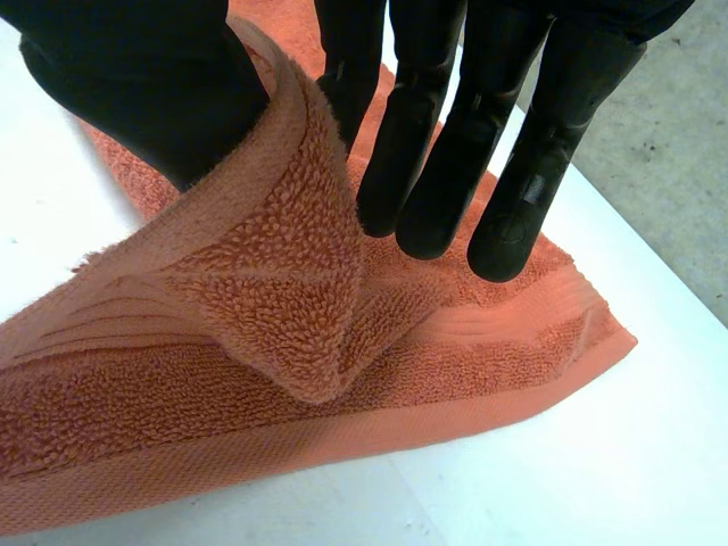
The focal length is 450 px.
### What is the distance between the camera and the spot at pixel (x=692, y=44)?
approximately 50.0 centimeters

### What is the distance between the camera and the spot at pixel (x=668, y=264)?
approximately 56.3 centimeters

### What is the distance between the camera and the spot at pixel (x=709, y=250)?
approximately 53.3 centimeters

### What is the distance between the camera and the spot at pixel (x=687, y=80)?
approximately 51.0 centimeters

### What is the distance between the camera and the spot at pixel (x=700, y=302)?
approximately 54.9 centimeters

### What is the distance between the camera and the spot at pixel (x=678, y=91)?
approximately 51.7 centimeters

